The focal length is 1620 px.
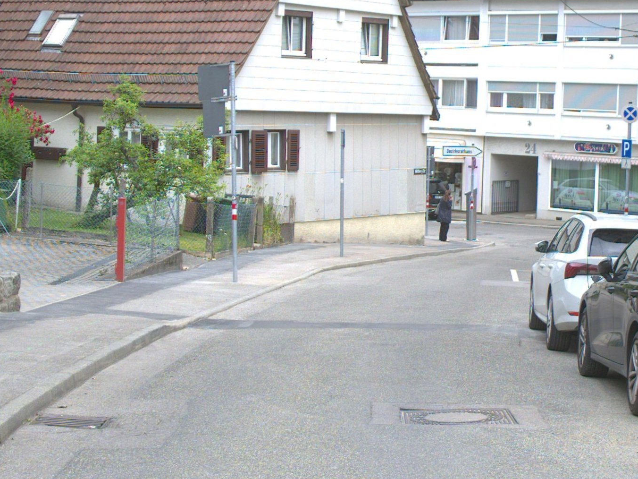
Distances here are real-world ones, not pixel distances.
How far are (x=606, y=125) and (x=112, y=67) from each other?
27.8 m

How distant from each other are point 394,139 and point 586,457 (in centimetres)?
3525

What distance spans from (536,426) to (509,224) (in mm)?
53112

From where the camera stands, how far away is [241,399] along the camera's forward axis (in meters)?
12.4

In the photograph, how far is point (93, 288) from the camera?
2378 cm

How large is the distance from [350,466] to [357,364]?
5563 millimetres

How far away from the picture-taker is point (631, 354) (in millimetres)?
12399

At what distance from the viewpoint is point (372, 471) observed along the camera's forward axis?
365 inches

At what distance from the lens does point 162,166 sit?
36.7 metres

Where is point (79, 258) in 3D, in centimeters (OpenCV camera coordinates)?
(-418, 32, 2826)

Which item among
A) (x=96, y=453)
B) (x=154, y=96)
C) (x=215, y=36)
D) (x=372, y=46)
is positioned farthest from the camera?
(x=372, y=46)

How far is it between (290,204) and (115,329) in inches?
966

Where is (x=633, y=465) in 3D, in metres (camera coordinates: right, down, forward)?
(1.89, 1.35, 9.71)

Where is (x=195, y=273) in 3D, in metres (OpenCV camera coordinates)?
(-2.16, 0.60, 28.21)

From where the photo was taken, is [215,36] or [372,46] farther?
[372,46]

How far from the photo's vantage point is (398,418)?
11471 millimetres

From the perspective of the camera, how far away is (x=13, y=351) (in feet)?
47.0

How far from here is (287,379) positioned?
1381 centimetres

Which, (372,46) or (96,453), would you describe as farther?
(372,46)

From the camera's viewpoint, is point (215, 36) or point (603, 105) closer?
point (215, 36)

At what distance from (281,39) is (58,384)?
28654 mm

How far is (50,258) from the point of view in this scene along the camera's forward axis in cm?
2788

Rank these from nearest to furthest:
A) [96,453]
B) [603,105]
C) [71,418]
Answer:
[96,453] → [71,418] → [603,105]
